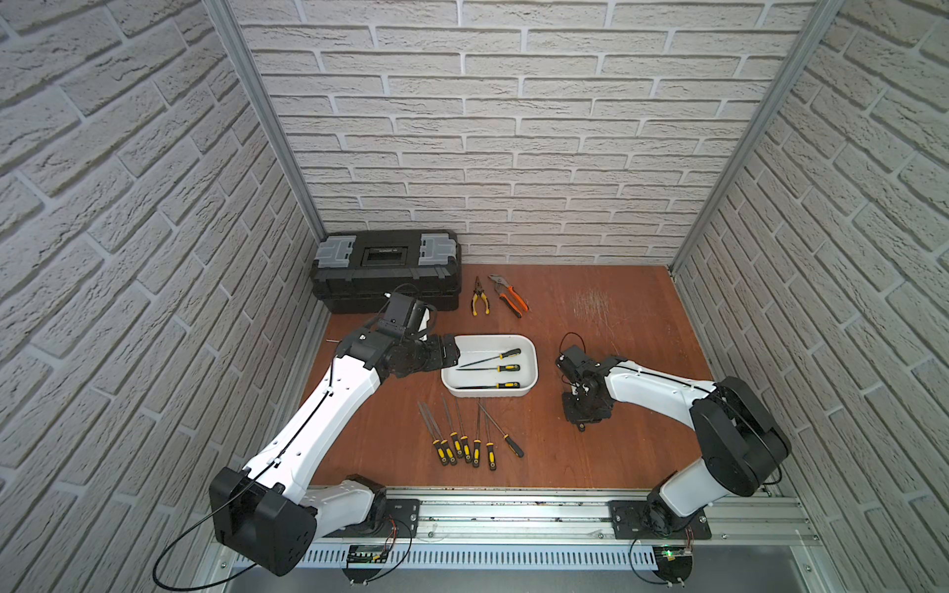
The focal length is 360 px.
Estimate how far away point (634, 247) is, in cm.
121.3
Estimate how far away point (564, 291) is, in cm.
116.2
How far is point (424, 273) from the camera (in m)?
0.980
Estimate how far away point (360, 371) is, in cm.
49.8
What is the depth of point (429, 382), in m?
0.955
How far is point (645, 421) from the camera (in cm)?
89.9
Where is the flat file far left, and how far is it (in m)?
(438, 445), 0.849 m
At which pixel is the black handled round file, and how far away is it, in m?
(517, 450), 0.840 m
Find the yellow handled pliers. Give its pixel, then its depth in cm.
(478, 291), 114.4 cm
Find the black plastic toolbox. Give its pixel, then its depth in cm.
(425, 265), 100.1 cm
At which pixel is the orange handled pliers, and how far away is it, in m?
(502, 288), 1.160 m
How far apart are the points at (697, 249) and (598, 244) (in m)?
0.309
